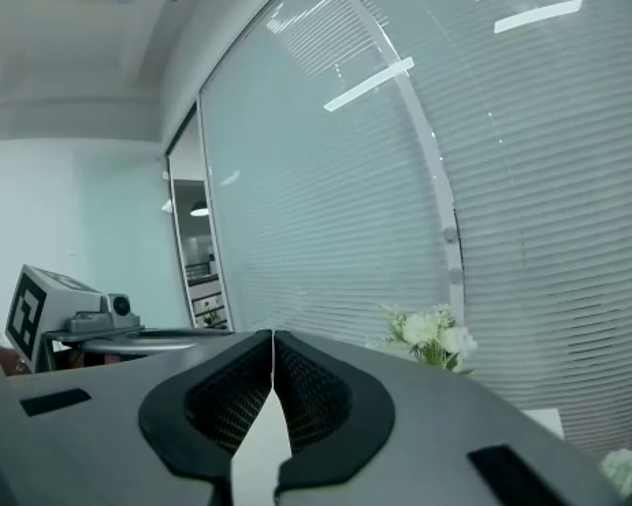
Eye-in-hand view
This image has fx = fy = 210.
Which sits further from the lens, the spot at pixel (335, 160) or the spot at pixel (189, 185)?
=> the spot at pixel (189, 185)
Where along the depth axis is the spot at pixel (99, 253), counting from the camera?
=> 1.083 metres
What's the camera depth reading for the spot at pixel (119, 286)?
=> 1.206 metres
